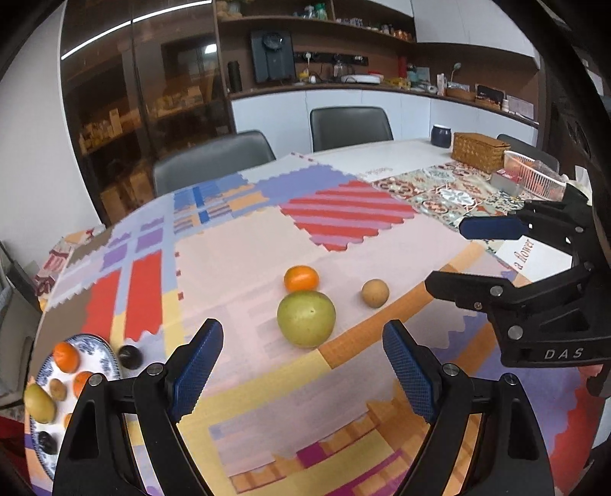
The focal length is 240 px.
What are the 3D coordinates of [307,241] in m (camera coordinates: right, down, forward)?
(0.006, -0.024, 0.316)

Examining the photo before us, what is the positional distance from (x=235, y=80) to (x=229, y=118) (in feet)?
0.98

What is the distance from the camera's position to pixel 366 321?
0.21 metres

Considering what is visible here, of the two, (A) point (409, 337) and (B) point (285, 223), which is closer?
(A) point (409, 337)

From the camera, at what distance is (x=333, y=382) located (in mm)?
168

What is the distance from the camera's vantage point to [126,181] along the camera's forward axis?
95.4cm

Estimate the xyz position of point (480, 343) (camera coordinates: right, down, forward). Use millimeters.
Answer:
(170, 81, 167)

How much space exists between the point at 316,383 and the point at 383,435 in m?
0.07

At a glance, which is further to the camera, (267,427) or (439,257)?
(439,257)

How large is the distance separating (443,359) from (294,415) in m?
0.13

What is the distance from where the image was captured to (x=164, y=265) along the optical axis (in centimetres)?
31.0

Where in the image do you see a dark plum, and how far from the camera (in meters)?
(130, 357), 0.173 meters

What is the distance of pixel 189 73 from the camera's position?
827 millimetres

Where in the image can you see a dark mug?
(442, 134)

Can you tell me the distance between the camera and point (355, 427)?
137 mm

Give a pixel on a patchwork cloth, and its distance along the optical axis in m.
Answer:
(248, 244), 0.326 m

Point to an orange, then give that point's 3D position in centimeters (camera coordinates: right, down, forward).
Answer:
(300, 277), at (-0.2, 1.8, 22.9)

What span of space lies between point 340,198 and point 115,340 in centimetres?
41.4

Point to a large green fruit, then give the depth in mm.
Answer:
(306,319), 172 mm

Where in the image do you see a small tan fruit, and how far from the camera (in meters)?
(375,293), 0.210 meters

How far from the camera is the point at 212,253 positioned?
1.040ft

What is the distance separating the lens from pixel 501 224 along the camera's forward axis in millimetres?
123

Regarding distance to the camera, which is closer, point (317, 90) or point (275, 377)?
point (275, 377)
